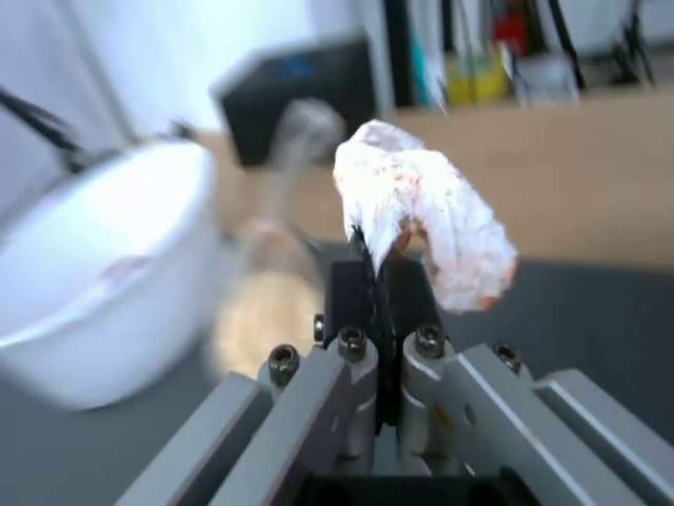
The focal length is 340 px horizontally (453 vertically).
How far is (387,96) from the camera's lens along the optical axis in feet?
2.20

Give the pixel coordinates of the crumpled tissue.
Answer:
(420, 207)

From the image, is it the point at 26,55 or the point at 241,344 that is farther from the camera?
the point at 26,55

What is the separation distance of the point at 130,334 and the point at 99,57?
703 mm

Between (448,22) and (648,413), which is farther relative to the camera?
(448,22)

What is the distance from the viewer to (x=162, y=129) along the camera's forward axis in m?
0.79

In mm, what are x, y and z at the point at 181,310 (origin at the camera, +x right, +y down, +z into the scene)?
(-128, 35, 281)

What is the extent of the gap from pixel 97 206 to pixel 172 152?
0.10 metres

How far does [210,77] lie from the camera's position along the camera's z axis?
0.66m

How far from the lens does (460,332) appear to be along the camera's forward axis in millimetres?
257

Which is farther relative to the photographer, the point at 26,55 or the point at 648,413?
the point at 26,55

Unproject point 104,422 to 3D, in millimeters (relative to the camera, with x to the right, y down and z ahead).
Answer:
(-205, 111, 299)

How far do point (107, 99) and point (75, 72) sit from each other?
71 millimetres

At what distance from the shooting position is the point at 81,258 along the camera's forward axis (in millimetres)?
381

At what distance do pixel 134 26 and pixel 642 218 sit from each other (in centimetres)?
83.9

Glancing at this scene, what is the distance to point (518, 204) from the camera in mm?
335

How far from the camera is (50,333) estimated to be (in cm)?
23.5

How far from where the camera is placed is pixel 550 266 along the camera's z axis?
0.28 metres
